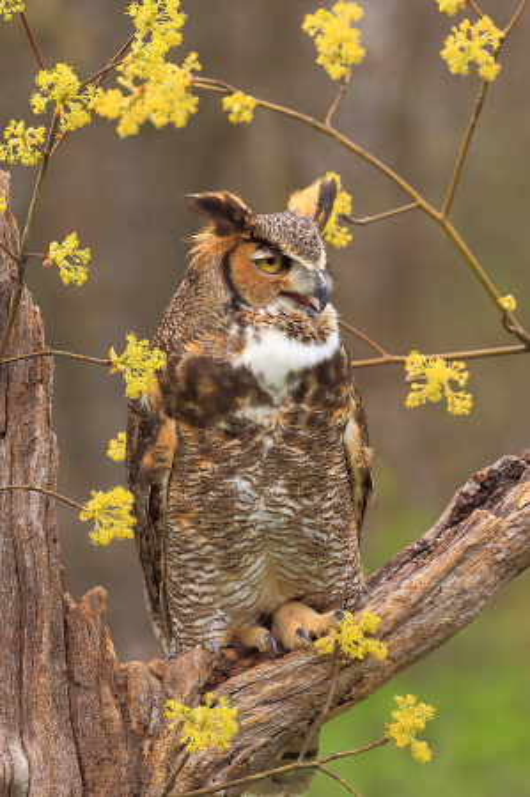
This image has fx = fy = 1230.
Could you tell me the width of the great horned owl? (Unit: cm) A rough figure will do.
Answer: approximately 22 cm
